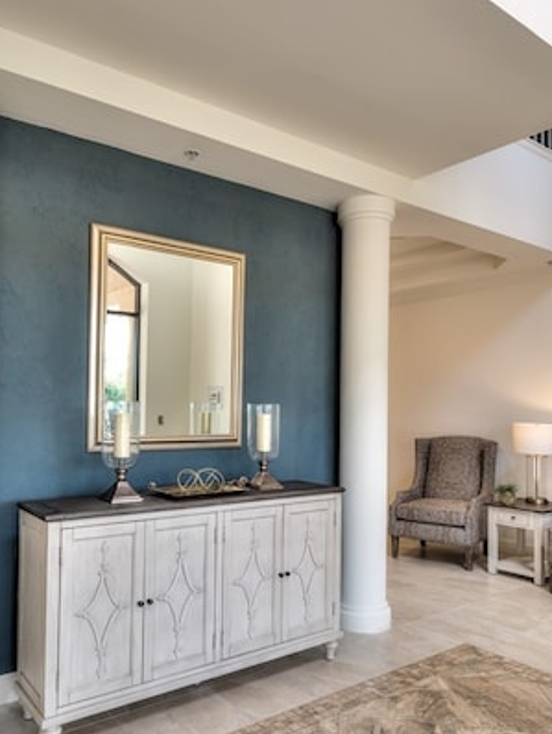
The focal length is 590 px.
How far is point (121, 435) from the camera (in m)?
2.494
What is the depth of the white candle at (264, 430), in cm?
297.9
